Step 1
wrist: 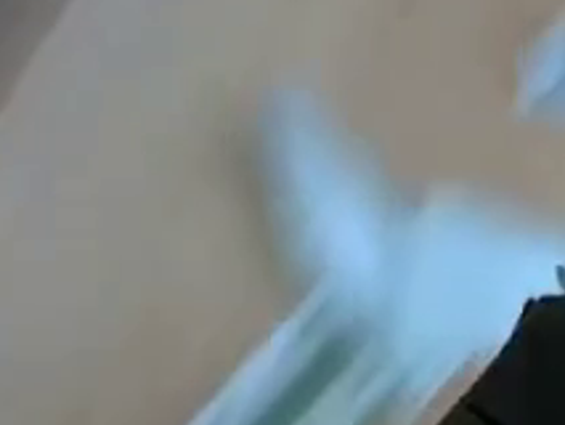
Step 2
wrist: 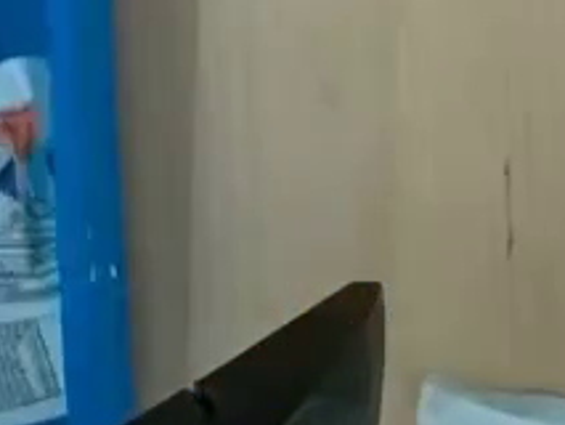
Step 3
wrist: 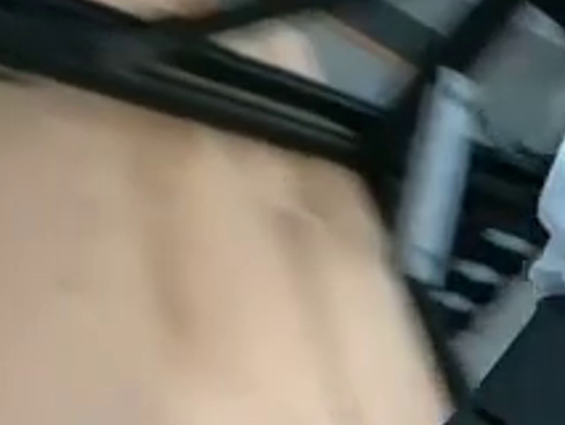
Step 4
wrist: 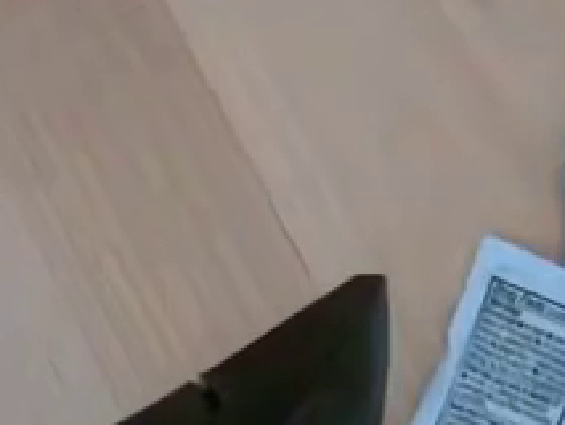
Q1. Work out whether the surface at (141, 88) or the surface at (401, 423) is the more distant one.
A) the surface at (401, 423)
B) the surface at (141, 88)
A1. B) the surface at (141, 88)

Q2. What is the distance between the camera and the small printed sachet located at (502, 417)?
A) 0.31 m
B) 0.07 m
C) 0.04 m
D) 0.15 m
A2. D) 0.15 m

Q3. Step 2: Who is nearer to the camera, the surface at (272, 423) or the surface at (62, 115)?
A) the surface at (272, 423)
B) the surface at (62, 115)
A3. A) the surface at (272, 423)

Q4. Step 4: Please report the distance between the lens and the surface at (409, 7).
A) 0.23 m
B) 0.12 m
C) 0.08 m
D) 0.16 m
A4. D) 0.16 m

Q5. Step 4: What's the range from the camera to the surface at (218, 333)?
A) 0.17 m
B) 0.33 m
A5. A) 0.17 m

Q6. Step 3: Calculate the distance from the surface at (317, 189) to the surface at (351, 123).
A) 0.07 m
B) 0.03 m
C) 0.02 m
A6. A) 0.07 m

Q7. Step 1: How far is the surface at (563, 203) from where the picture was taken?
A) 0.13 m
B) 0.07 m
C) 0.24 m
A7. C) 0.24 m

